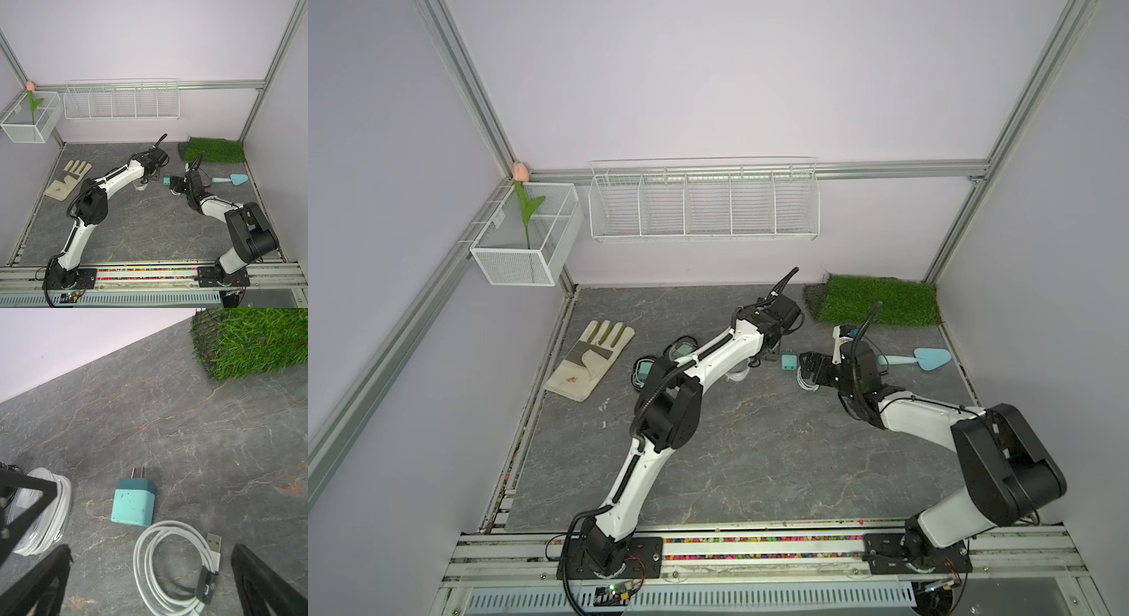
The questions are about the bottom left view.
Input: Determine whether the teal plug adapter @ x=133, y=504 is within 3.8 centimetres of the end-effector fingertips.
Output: no
